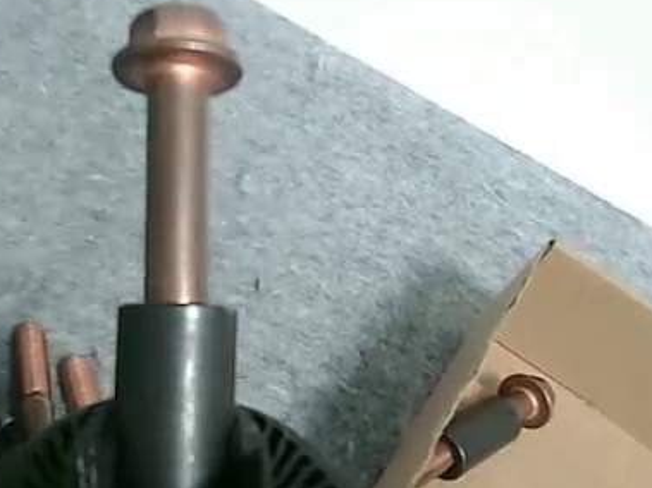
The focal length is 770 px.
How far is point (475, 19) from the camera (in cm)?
42.0
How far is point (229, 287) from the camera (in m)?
0.284
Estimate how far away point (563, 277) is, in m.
0.287
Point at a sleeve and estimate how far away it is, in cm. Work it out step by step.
Location: (176, 372)
Edges: (117, 426), (230, 428)
Span in the image = √((230 - 117)² + (428 - 426)²) = 113 px
Real span ≈ 1.7 cm
Distance from the camera = focal length × real span / span in the image = 770 × 1.7 / 113 = 11.6 cm
